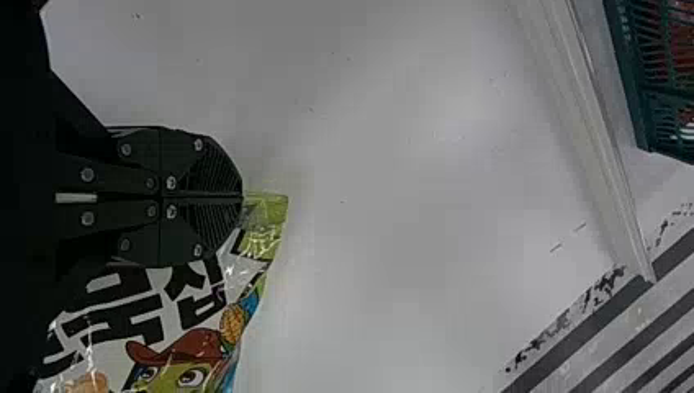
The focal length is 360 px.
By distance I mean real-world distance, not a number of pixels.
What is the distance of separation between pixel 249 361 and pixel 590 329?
2.862 meters

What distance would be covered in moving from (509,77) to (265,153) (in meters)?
0.200

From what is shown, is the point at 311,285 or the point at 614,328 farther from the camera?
the point at 614,328

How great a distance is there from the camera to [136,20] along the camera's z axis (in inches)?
7.16

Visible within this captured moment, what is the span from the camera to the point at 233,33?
20.0 centimetres

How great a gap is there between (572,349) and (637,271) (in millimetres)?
2554

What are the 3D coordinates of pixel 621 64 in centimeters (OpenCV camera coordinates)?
(23.9, -11.6, 31.4)

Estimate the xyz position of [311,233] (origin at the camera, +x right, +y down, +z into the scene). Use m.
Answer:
(-0.032, 0.030, 0.279)

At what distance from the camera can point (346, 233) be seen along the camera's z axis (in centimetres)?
29.1

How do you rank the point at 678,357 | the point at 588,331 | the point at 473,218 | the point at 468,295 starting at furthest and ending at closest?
the point at 678,357
the point at 588,331
the point at 468,295
the point at 473,218

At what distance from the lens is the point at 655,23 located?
271 mm

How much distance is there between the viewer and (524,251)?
0.394 m

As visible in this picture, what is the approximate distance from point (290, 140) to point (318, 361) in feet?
0.750

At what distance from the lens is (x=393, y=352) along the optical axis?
389mm

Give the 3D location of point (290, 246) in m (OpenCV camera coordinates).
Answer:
(-0.048, 0.040, 0.276)

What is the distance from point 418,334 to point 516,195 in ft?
0.601

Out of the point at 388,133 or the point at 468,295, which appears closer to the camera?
the point at 388,133

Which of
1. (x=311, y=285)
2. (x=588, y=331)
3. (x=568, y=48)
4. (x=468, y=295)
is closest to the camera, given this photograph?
(x=568, y=48)

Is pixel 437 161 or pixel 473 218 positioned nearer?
pixel 437 161

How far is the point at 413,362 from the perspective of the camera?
1.355ft

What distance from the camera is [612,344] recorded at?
2.732 meters

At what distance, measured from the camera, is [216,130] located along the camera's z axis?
220 mm

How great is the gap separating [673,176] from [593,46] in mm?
258
